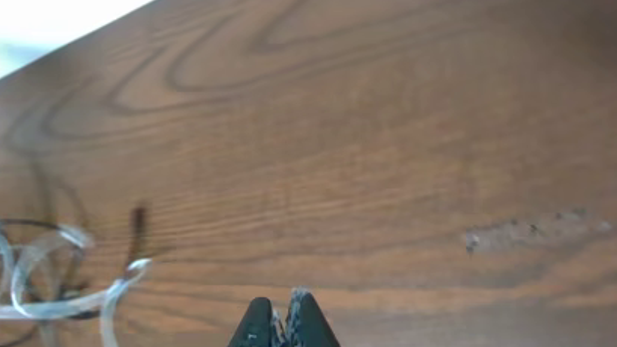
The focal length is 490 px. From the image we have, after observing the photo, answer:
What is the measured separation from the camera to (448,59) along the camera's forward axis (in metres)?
0.361

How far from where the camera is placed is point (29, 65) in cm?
62.0

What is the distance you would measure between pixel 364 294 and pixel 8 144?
514 millimetres

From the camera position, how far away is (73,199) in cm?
52.1

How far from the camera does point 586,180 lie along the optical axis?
1.004 ft

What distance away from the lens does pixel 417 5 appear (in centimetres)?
38.1

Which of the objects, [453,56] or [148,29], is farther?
[148,29]

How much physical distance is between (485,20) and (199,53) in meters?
0.263

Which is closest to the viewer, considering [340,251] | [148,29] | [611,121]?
[611,121]

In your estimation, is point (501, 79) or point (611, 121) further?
point (501, 79)

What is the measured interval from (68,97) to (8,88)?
0.142m

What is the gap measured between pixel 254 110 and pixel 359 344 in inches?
8.35

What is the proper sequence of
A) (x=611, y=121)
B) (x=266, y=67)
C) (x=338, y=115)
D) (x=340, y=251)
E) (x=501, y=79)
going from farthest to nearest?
(x=266, y=67) → (x=338, y=115) → (x=340, y=251) → (x=501, y=79) → (x=611, y=121)

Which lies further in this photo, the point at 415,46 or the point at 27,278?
the point at 27,278

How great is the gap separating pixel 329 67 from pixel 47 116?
0.379 metres

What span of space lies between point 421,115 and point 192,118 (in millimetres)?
219

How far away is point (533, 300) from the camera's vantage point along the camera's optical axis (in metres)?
0.305

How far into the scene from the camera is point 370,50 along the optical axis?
15.40 inches

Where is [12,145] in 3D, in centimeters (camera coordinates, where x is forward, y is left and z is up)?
(60.0, 38.2, 3.6)

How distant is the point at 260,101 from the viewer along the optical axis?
430mm

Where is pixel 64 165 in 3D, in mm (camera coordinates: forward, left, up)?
(541, 281, 10)

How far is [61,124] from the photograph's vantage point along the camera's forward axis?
1.838 feet

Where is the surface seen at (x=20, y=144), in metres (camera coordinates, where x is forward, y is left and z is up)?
(0.592, 0.367, 0.037)
